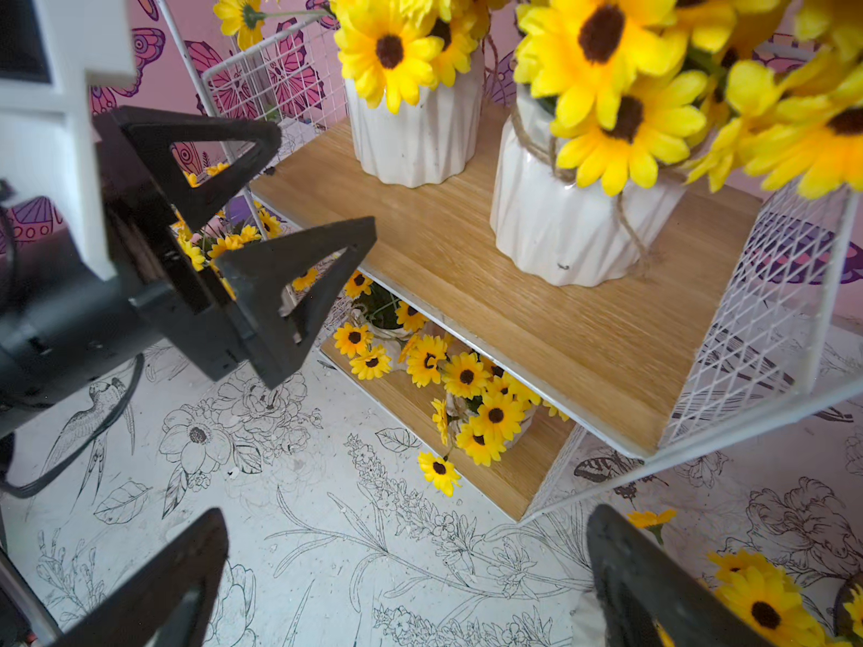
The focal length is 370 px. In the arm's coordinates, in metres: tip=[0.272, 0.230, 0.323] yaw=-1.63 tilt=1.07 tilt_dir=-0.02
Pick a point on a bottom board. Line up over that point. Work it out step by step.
Bottom board: at (509, 479)
Going straight down, the gripper lands at: (431, 574)
Gap right in the image ≈ 0.084 m
Gap up in the image ≈ 0.077 m
Image right, in the arm's axes = (cos(yaw), sin(yaw)) = (cos(-1.63), sin(-1.63)) = (-0.059, -0.998)
Image up, in the arm's axes = (-sin(yaw), cos(yaw)) = (0.998, -0.059)
Move = gap right × image right + gap up × image up = 0.084 × (-0.059, -0.998) + 0.077 × (0.998, -0.059) = (0.072, -0.088) m
Target = tip + move = (0.272, 0.230) + (0.072, -0.088) = (0.344, 0.142) m
Distance to move = √(0.072² + (-0.088)²) = 0.114 m
Lined up before moving (within 0.02 m)? 0.114 ≥ 0.02, so no
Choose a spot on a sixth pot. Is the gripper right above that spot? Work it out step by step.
Sixth pot: at (759, 593)
Going straight down, the gripper lands at: (431, 574)
Gap right in the image ≈ 0.189 m
Gap up in the image ≈ -0.012 m
Image right, in the arm's axes = (cos(yaw), sin(yaw)) = (cos(-1.63), sin(-1.63)) = (-0.059, -0.998)
Image up, in the arm's axes = (-sin(yaw), cos(yaw)) = (0.998, -0.059)
Move = gap right × image right + gap up × image up = 0.189 × (-0.059, -0.998) + (-0.012) × (0.998, -0.059) = (-0.023, -0.188) m
Target = tip + move = (0.272, 0.230) + (-0.023, -0.188) = (0.249, 0.042) m
Distance to move = √((-0.023)² + (-0.188)²) = 0.189 m
Lined up (within 0.02 m)? 0.189 ≥ 0.02, so no
